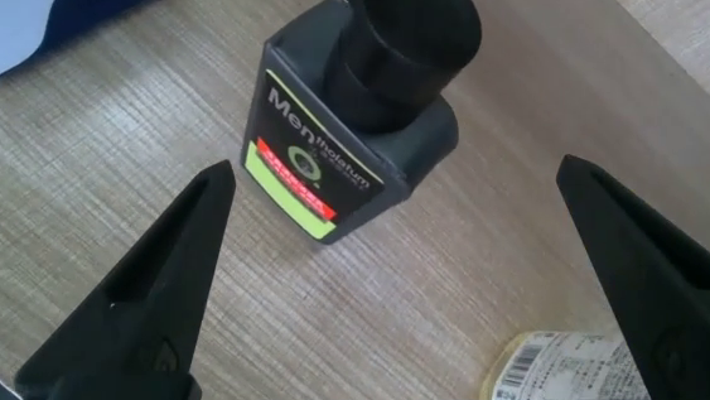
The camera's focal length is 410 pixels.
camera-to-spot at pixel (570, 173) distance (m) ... 0.109
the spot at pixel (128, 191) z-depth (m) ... 0.185
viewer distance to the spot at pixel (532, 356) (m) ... 0.202
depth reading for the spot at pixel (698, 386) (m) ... 0.069
